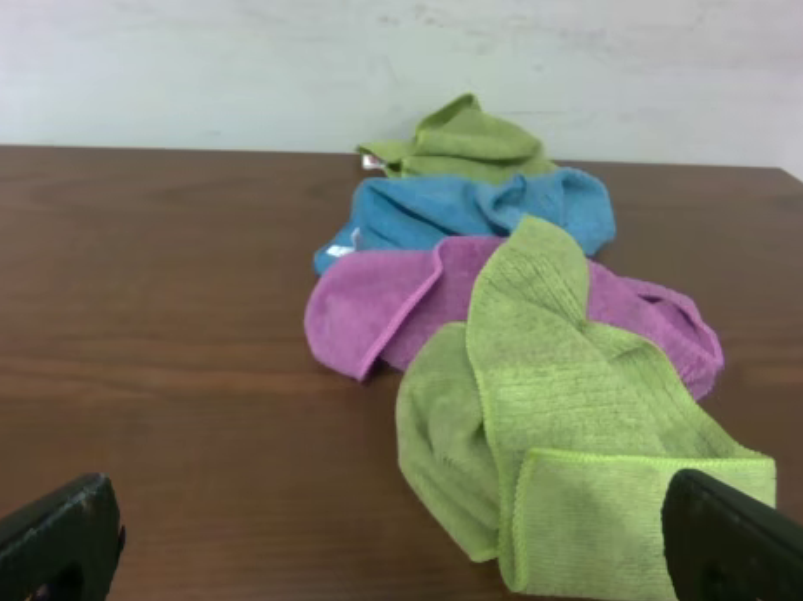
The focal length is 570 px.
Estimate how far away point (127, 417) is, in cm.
30.3
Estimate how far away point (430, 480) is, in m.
0.27
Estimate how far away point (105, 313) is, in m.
0.37
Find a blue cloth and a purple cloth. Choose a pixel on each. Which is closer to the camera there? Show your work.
Blue cloth: pixel (412, 211), depth: about 44.2 cm
Purple cloth: pixel (390, 294), depth: about 32.1 cm
Depths: 32.1 < 44.2
Closer to the camera: purple cloth
